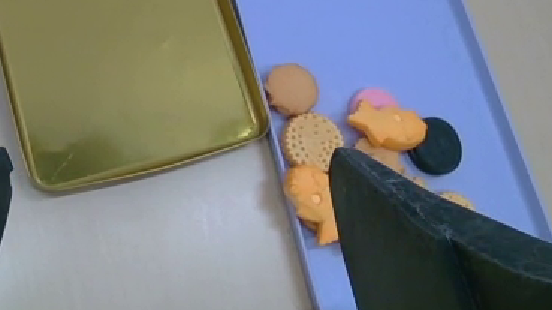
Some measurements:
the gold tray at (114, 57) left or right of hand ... left
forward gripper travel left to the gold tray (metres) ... 0.20
